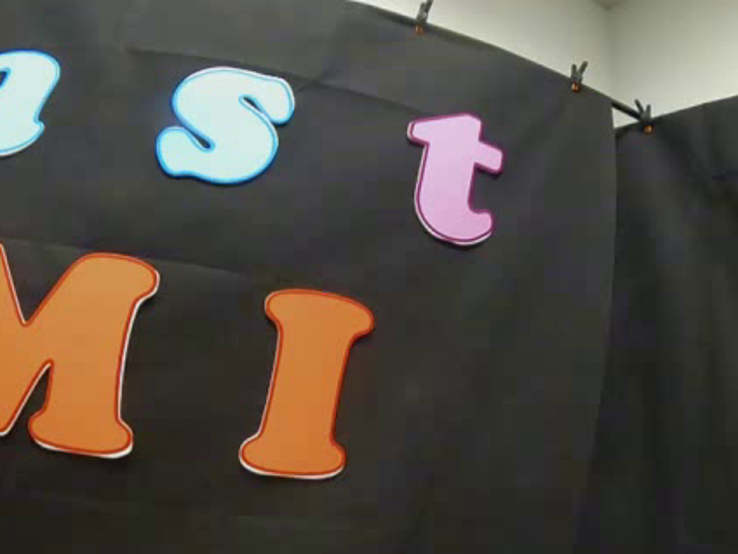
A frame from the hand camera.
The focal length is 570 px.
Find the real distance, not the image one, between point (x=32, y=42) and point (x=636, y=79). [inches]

about 74.6 inches

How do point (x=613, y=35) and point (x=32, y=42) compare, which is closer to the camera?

point (x=32, y=42)

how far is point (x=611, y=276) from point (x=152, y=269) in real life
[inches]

about 32.9 inches

